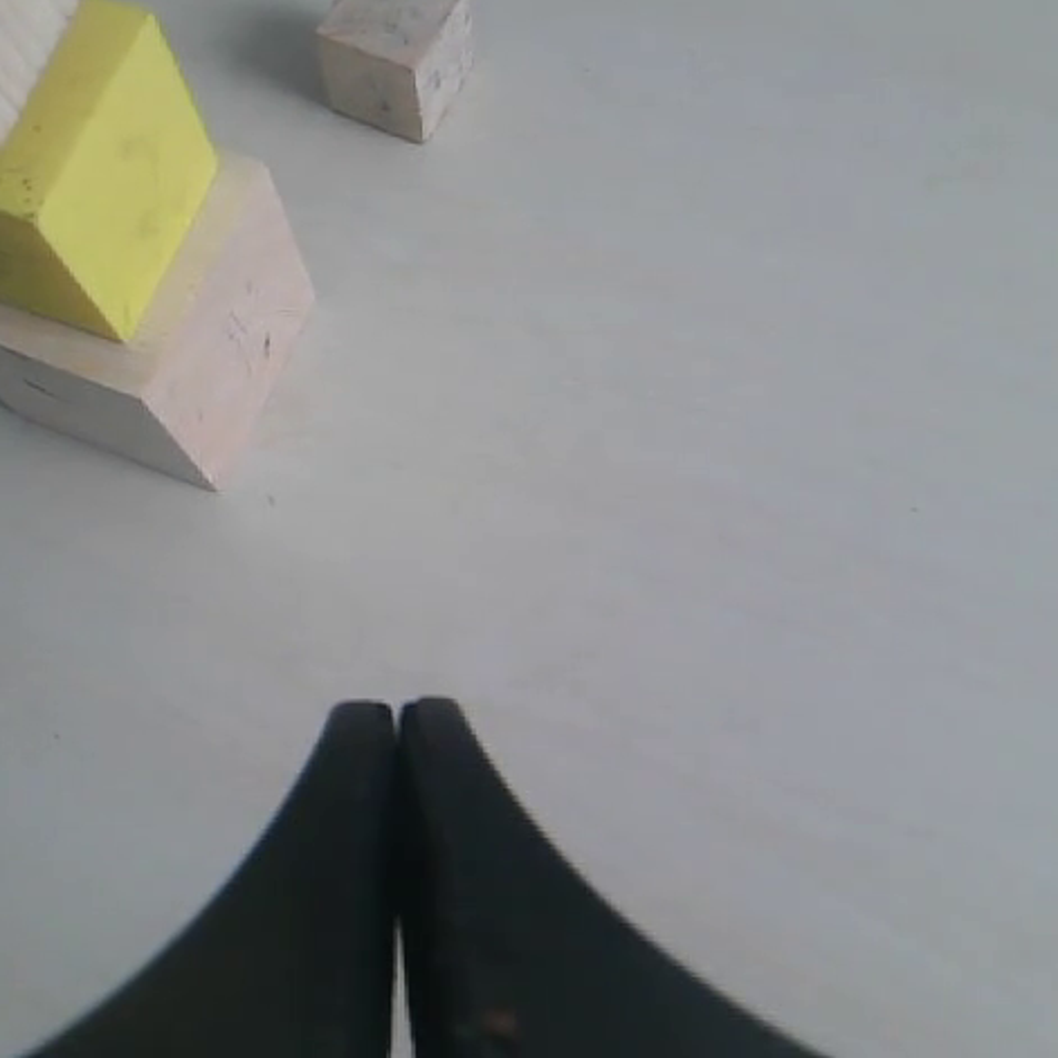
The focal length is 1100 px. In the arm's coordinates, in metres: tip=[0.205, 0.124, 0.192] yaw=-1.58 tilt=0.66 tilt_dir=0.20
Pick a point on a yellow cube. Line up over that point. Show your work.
Yellow cube: pixel (64, 225)
Where the gripper would land: (486, 798)
Gap right in the picture ≈ -0.089 m
Gap up in the picture ≈ 0.123 m
Picture right, in the arm's axes = (cos(yaw), sin(yaw)) = (cos(-1.58), sin(-1.58)) = (-0.009, -1.000)
Picture up, in the arm's axes = (-sin(yaw), cos(yaw)) = (1.000, -0.009)
Move = gap right × picture right + gap up × picture up = -0.089 × (-0.009, -1.000) + 0.123 × (1.000, -0.009) = (0.124, 0.088) m
New position = tip + move = (0.205, 0.124) + (0.124, 0.088) = (0.329, 0.212) m
Distance to move = √(0.124² + 0.088²) = 0.152 m
Already lined up (within 0.02 m)? 0.152 ≥ 0.02, so no
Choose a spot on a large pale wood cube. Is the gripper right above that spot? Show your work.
Large pale wood cube: pixel (174, 396)
Where the gripper would land: (486, 798)
Gap right in the picture ≈ -0.084 m
Gap up in the picture ≈ 0.106 m
Picture right, in the arm's axes = (cos(yaw), sin(yaw)) = (cos(-1.58), sin(-1.58)) = (-0.009, -1.000)
Picture up, in the arm's axes = (-sin(yaw), cos(yaw)) = (1.000, -0.009)
Move = gap right × picture right + gap up × picture up = -0.084 × (-0.009, -1.000) + 0.106 × (1.000, -0.009) = (0.107, 0.083) m
New position = tip + move = (0.205, 0.124) + (0.107, 0.083) = (0.312, 0.207) m
Distance to move = √(0.107² + 0.083²) = 0.135 m
Lined up (within 0.02 m)? 0.135 ≥ 0.02, so no
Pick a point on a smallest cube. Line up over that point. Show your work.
Smallest cube: pixel (394, 37)
Where the gripper would land: (486, 798)
Gap right in the picture ≈ -0.027 m
Gap up in the picture ≈ 0.246 m
Picture right, in the arm's axes = (cos(yaw), sin(yaw)) = (cos(-1.58), sin(-1.58)) = (-0.009, -1.000)
Picture up, in the arm's axes = (-sin(yaw), cos(yaw)) = (1.000, -0.009)
Move = gap right × picture right + gap up × picture up = -0.027 × (-0.009, -1.000) + 0.246 × (1.000, -0.009) = (0.246, 0.025) m
New position = tip + move = (0.205, 0.124) + (0.246, 0.025) = (0.451, 0.149) m
Distance to move = √(0.246² + 0.025²) = 0.247 m
Already lined up (within 0.02 m)? 0.247 ≥ 0.02, so no
